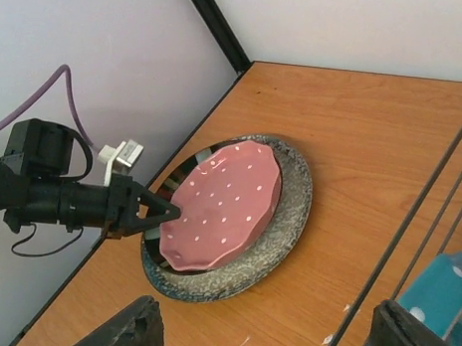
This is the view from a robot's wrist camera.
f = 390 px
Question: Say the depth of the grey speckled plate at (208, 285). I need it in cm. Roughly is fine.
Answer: 49 cm or so.

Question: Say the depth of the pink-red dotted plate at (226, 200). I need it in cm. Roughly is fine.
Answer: 53 cm or so.

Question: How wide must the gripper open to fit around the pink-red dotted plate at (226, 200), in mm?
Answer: It's about 199 mm across.

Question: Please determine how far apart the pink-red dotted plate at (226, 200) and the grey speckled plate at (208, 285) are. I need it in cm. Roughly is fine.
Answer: Around 12 cm.

